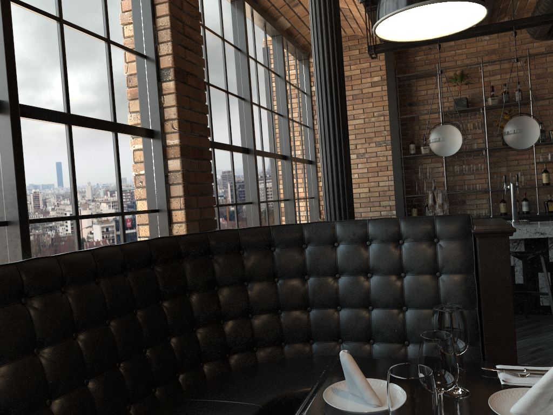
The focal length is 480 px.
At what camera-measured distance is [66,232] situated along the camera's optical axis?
2554 mm

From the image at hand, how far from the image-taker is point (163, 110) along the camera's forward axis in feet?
11.0

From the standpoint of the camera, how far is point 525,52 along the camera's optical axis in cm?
662

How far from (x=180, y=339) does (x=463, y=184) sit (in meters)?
5.73

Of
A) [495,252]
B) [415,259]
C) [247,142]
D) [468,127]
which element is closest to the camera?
[495,252]

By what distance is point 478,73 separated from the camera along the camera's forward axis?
22.4ft

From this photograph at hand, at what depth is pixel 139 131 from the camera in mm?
3192

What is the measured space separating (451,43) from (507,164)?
1.91 meters

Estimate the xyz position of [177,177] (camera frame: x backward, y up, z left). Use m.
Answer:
(-3.33, 0.21, 0.69)

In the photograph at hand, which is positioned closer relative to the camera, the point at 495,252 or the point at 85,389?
the point at 85,389

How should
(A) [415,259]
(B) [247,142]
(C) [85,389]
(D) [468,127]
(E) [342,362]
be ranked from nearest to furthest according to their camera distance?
1. (E) [342,362]
2. (C) [85,389]
3. (A) [415,259]
4. (B) [247,142]
5. (D) [468,127]

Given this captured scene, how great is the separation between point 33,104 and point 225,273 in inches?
50.8

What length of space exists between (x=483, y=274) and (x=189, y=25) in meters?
2.65

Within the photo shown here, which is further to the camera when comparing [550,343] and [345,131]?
[550,343]

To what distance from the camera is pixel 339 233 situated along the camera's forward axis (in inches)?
105

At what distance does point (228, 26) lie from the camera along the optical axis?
15.5ft

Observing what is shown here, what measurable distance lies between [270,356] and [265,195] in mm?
2976

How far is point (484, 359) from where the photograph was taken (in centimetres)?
245

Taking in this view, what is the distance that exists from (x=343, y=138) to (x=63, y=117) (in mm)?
1659

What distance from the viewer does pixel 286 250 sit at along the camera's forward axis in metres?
2.68

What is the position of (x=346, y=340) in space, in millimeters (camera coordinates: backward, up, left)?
(-2563, -710, -377)

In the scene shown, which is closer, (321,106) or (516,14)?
(321,106)

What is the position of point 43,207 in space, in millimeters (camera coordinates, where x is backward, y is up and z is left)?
(-2418, 1, 1177)
